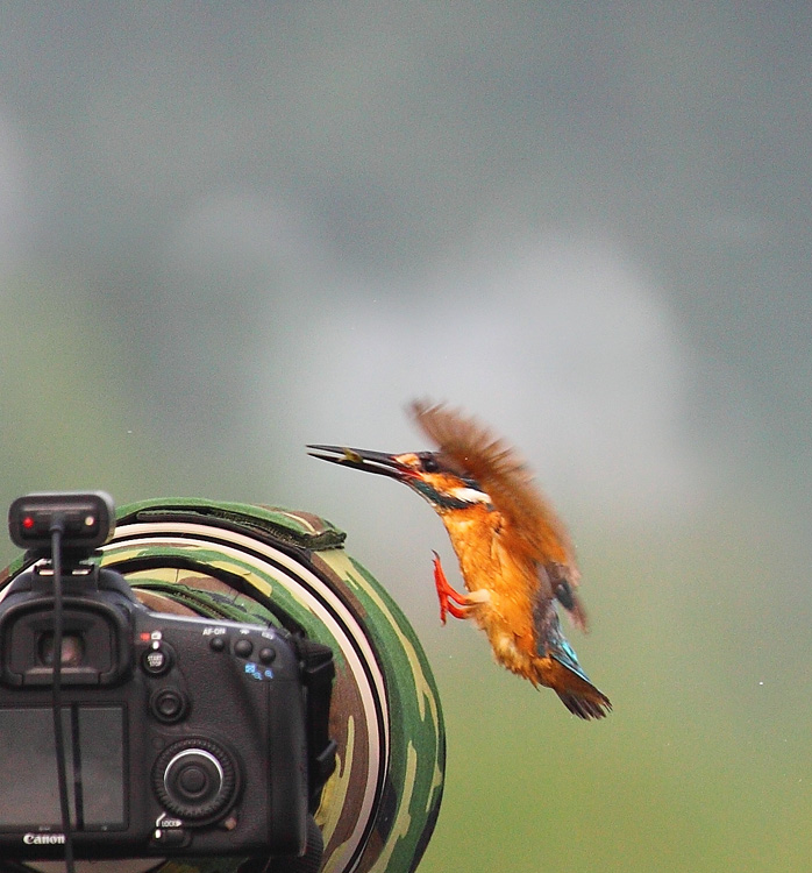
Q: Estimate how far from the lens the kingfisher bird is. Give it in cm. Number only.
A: 66.4
